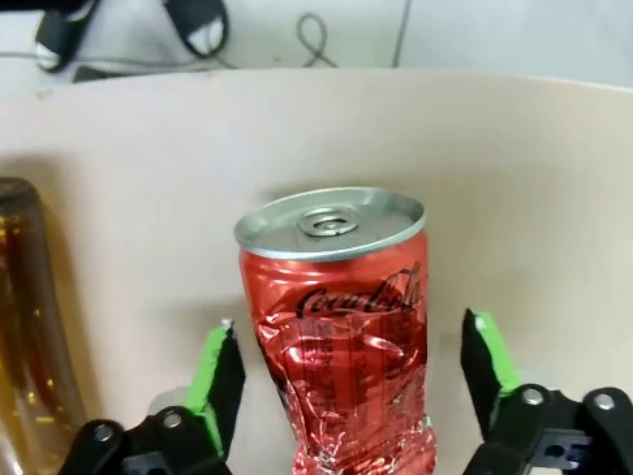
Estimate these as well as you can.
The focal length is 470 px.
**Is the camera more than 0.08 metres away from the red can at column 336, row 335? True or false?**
true

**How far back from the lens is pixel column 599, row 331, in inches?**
6.7 inches

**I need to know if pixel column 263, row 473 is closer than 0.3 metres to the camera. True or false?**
true

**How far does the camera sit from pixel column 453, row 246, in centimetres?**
16.0 centimetres

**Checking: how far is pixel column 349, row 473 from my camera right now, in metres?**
0.133 metres

